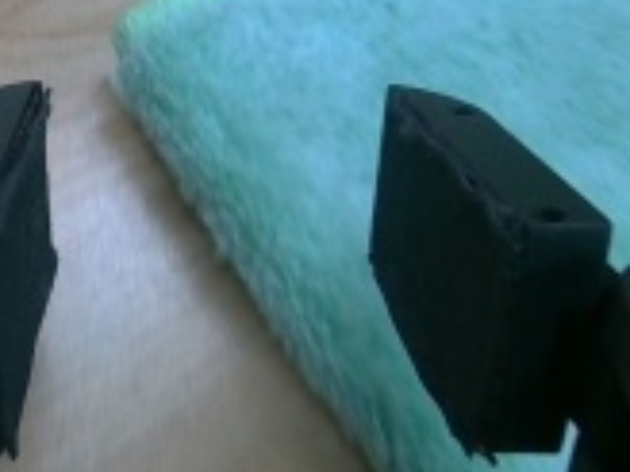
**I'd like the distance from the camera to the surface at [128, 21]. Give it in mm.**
138 mm

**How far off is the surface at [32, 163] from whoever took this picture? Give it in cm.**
8.6 cm

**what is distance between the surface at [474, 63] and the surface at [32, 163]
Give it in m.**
0.099 m

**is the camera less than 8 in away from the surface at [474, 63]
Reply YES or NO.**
YES

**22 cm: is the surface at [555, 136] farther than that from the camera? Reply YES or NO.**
NO

